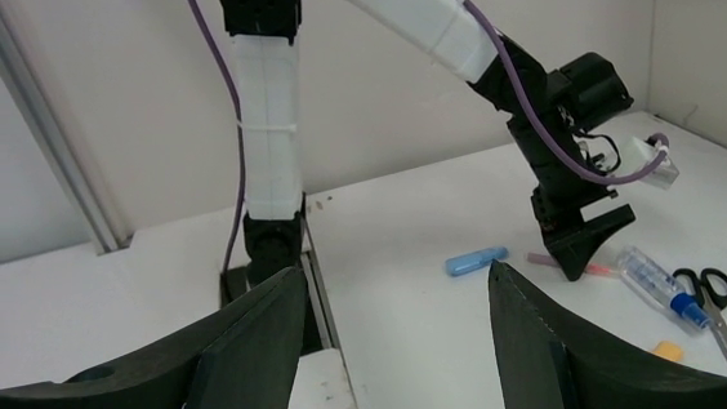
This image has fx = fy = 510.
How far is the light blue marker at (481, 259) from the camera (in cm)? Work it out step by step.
Actual size ≈ 8.6 cm
Edges: (446, 269), (507, 252)
Apparent size = √((507 - 446)² + (269 - 252)²) = 63 px
Distance = focal length · actual size / apparent size = 510 · 8.6 / 63 = 69.6 cm
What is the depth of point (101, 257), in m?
0.792
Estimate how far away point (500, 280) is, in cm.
12.9
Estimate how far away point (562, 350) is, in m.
0.084
